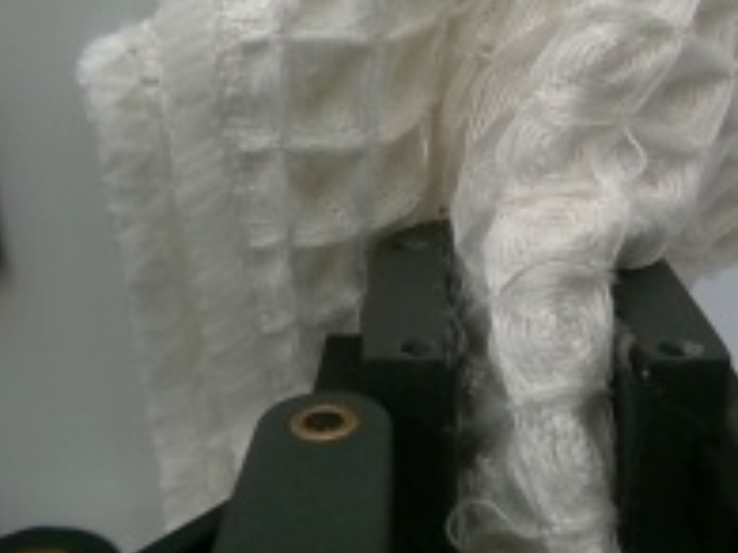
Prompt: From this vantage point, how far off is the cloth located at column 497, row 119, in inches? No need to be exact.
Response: 4

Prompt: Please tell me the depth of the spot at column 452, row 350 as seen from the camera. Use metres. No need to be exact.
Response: 0.08

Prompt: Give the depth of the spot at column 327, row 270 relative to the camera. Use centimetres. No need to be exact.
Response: 10

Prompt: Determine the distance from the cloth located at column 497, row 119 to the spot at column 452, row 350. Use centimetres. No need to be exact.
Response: 3

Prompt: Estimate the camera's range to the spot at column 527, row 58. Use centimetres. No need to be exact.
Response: 9

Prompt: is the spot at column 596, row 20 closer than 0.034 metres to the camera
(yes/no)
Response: no

